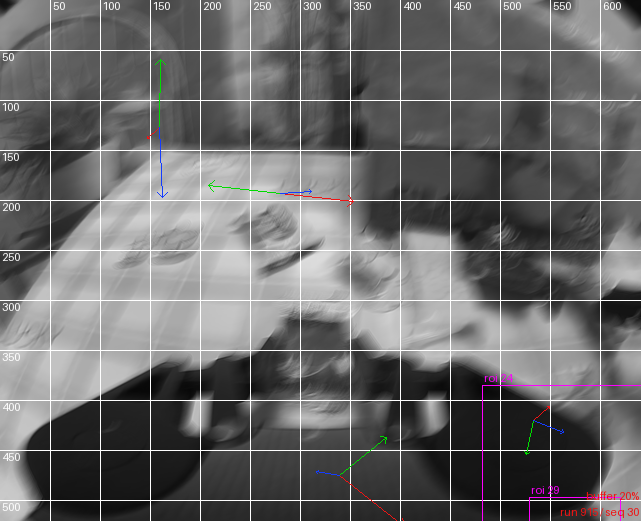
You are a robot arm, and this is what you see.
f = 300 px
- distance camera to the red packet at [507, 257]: 213 mm
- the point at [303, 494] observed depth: 42 mm
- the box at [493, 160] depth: 193 mm
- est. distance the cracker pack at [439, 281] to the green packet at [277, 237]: 129 mm
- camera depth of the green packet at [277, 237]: 238 mm
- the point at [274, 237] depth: 238 mm
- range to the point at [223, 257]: 245 mm
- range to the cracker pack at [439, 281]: 197 mm
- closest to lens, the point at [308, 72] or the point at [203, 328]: The point at [203, 328]
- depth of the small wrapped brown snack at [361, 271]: 213 mm
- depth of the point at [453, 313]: 178 mm
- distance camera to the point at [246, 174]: 365 mm
